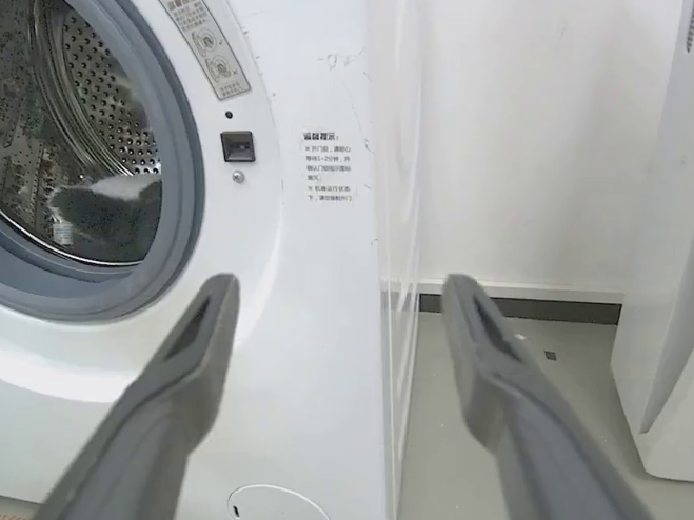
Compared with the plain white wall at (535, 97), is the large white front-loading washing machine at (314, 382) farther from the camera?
no
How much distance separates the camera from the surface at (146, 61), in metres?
~0.341 metres
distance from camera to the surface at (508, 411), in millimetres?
~80 millimetres
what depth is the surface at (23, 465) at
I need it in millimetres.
~593 millimetres
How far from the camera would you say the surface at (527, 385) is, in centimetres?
~8.3 centimetres
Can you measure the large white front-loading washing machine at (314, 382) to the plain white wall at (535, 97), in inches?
~22.6 inches
